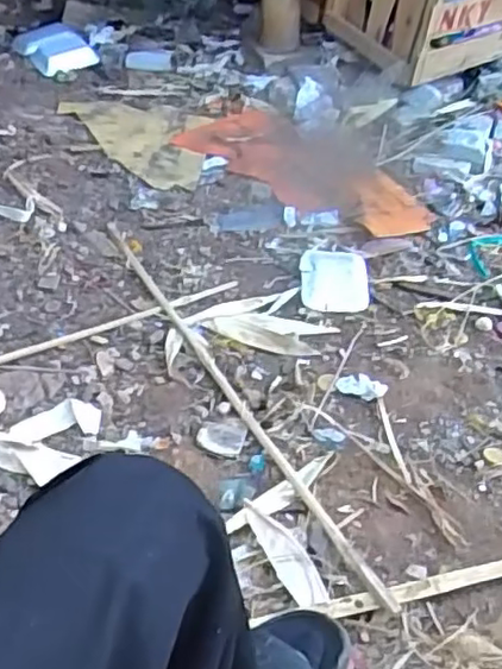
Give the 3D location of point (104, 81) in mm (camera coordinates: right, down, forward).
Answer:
(-394, -681, 2019)

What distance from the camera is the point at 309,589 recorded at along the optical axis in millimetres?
894

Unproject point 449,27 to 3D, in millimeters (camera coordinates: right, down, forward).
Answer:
(476, -736, 1769)

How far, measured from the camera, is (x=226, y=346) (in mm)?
1242

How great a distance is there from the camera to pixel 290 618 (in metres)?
0.805

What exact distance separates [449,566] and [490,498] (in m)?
0.136

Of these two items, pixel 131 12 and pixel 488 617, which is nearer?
pixel 488 617

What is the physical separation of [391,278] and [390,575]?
626 millimetres

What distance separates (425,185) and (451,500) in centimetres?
84.9

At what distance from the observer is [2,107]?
1.854 m

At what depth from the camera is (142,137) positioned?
1.772 meters

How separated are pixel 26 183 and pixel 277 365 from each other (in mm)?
760

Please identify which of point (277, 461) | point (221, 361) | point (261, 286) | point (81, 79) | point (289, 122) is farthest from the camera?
point (81, 79)

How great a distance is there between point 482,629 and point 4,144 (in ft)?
4.756

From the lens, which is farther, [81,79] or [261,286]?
[81,79]

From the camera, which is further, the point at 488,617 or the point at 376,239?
the point at 376,239

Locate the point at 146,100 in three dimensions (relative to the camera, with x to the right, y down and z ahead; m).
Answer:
(-0.266, -0.602, 1.924)

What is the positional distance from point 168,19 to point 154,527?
209.9cm

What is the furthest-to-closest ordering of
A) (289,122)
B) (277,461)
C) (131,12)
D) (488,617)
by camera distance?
(131,12) → (289,122) → (277,461) → (488,617)

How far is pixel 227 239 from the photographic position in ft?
4.955

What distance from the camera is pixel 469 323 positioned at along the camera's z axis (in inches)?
50.68

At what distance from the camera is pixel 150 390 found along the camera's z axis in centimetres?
116.6

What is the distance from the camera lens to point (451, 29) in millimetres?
1773
